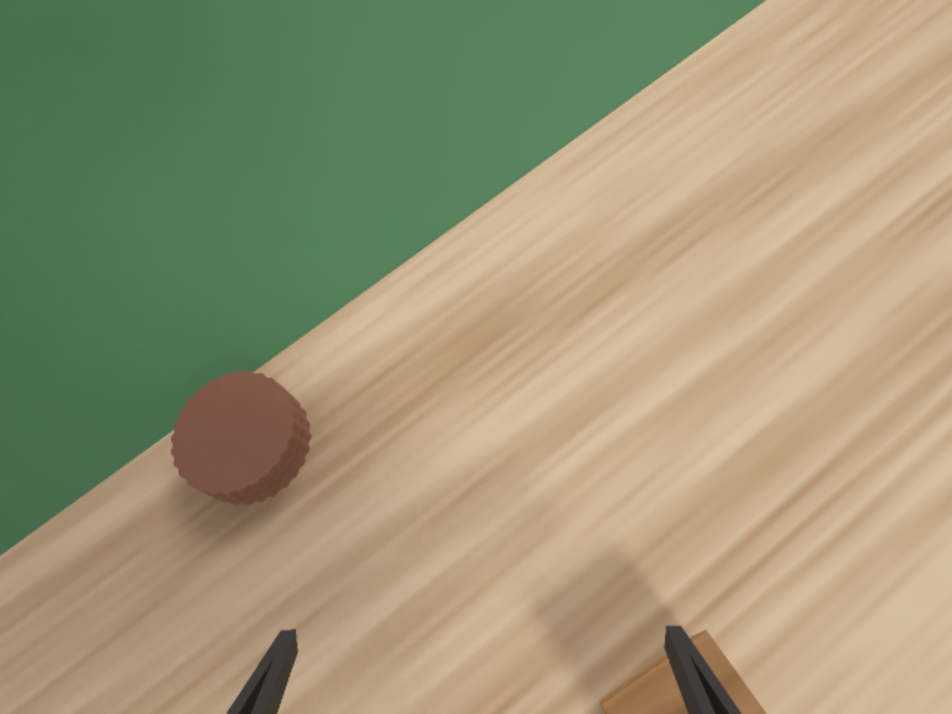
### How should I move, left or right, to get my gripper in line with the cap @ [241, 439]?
Left.

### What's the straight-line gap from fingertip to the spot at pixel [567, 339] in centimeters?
About 9.8 centimeters.

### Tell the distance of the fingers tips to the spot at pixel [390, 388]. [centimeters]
About 9.2 centimeters.

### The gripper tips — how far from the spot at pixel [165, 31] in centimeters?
About 29.3 centimeters.

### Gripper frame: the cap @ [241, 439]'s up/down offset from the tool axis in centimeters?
1.0 centimeters up.

